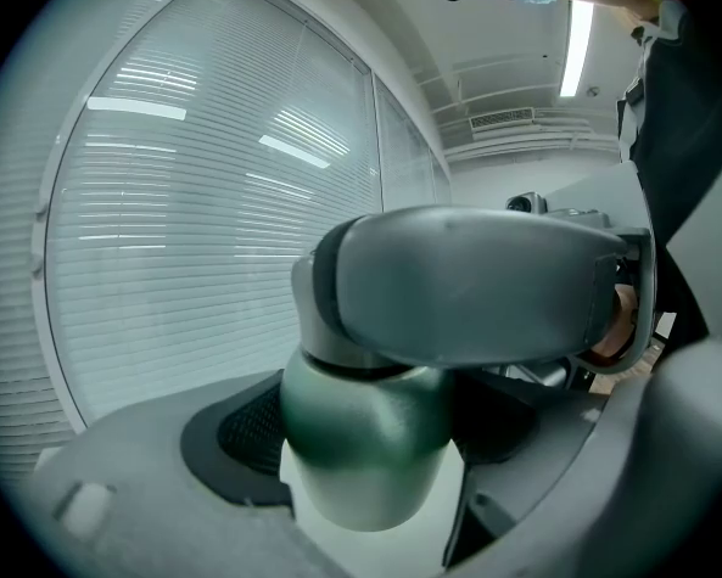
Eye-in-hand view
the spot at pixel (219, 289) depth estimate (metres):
0.360
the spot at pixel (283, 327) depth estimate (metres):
0.499
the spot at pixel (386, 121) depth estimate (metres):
0.936
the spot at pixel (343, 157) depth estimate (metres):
0.661
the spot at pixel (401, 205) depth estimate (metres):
1.078
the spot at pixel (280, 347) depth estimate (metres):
0.491
